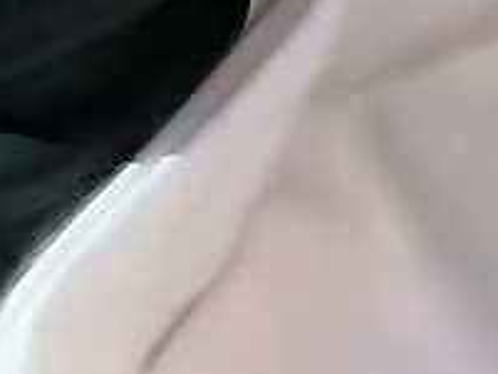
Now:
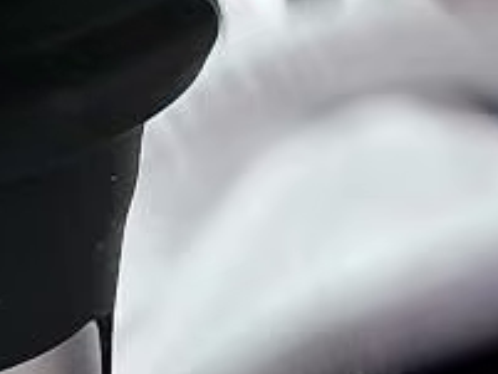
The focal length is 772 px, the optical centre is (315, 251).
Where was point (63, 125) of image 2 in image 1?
on the gripper
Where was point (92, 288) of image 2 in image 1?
on the gripper
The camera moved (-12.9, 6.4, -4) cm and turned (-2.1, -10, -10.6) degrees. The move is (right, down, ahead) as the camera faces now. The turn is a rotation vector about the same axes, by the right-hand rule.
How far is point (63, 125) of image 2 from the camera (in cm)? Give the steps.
In image 1: it moves with the camera, so can't triangulate
Estimated depth ≈ 5.3 cm
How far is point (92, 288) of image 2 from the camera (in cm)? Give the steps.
In image 1: it moves with the camera, so can't triangulate
Estimated depth ≈ 6.5 cm
